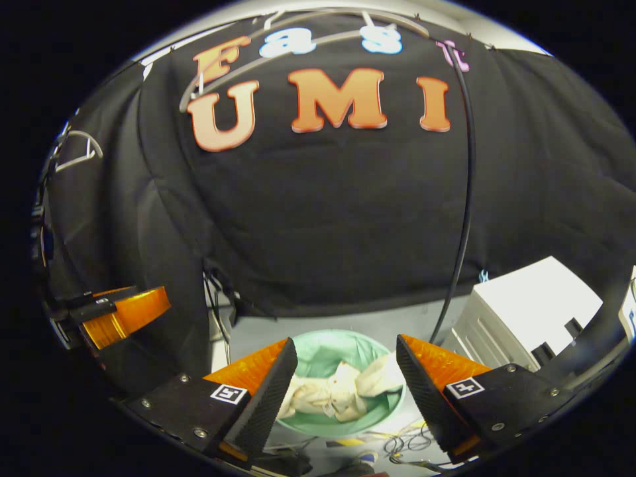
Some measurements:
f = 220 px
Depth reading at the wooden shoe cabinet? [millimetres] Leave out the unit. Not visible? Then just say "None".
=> None
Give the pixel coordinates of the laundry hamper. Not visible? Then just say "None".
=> (317, 347)
